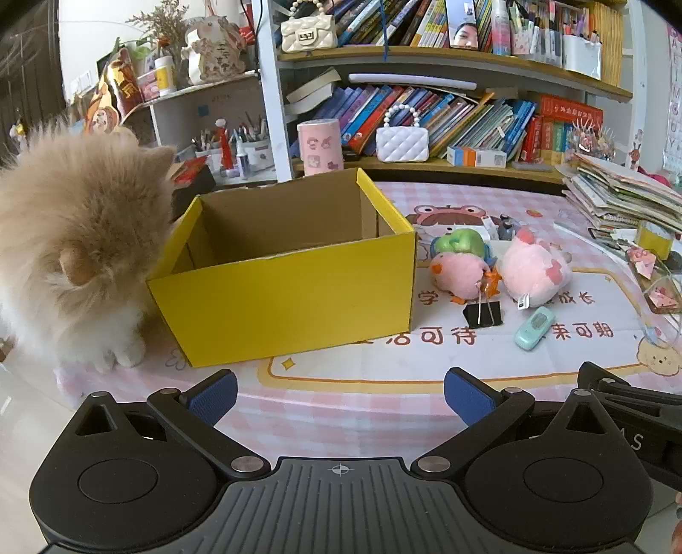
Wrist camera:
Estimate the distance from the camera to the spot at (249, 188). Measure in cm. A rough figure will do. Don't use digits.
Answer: Forty-three centimetres.
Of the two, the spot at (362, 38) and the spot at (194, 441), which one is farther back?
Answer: The spot at (362, 38).
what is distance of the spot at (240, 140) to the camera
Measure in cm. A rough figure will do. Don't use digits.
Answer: Eighty centimetres.
